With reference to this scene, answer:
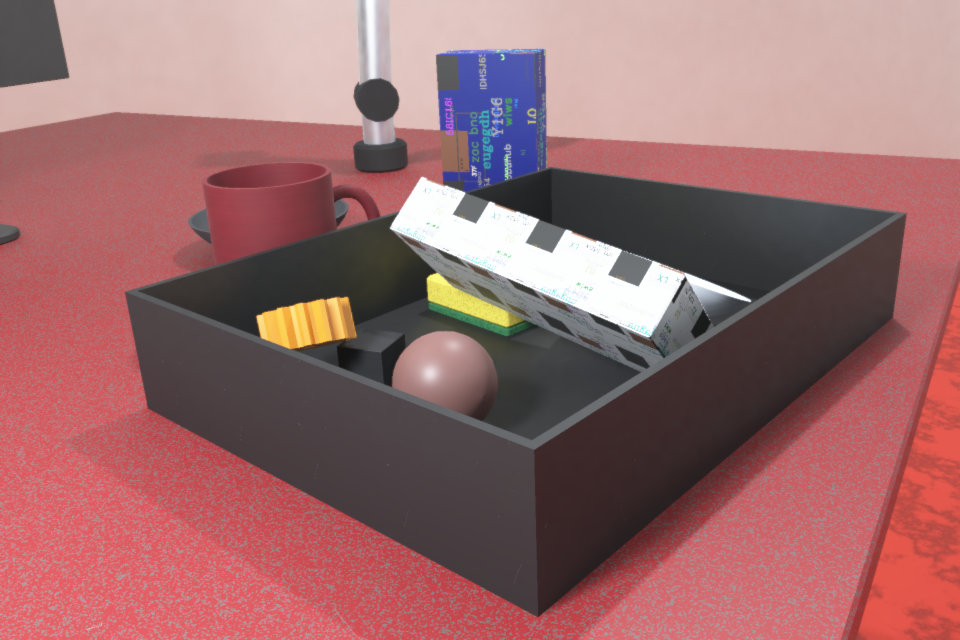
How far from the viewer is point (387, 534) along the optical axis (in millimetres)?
406

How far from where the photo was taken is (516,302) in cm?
55.5

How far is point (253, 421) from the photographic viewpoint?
0.458 metres

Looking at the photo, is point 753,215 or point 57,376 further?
point 753,215

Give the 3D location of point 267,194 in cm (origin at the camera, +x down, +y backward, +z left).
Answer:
(-8.2, -58.7, 13.9)

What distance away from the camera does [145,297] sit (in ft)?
1.651

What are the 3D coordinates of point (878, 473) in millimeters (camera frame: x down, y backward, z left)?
(75, -439, -195)

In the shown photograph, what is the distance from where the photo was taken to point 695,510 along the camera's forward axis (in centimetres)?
41.6

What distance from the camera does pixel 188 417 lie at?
50.8 centimetres

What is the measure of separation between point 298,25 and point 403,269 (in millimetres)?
2380

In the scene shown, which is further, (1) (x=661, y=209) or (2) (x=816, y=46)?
(2) (x=816, y=46)

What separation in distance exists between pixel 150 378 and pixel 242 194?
137 millimetres

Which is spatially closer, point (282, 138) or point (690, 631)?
point (690, 631)

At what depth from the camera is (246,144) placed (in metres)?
1.413

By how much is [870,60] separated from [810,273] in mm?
3884

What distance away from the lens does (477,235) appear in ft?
1.724

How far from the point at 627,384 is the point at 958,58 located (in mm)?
4490
